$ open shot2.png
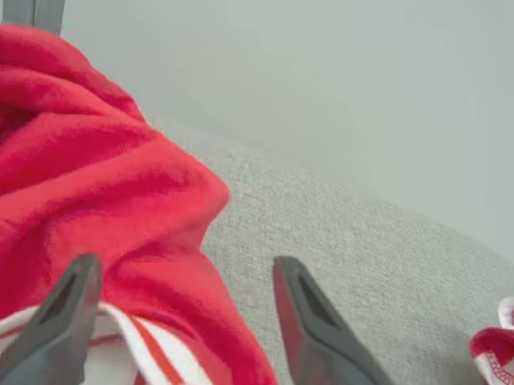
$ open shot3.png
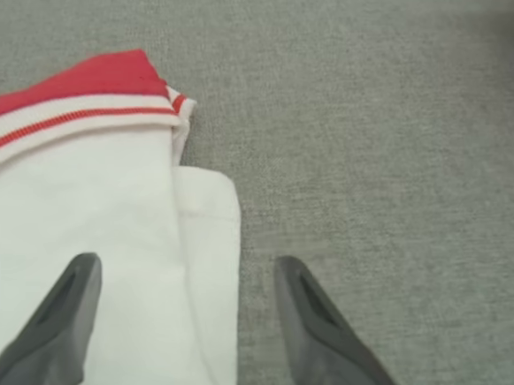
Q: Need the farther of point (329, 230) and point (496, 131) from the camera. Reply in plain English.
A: Point (496, 131) lies farther out.
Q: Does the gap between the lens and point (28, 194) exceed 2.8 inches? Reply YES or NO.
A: YES.
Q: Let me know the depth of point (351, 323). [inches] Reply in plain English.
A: Approximately 4.7 inches.
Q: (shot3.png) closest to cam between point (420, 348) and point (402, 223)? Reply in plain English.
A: Point (420, 348) is nearer.
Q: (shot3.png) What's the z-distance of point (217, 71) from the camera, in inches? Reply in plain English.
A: Looks like 7.2 inches.
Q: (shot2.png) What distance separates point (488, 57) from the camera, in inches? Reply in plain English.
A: Roughly 23.3 inches from the viewpoint.
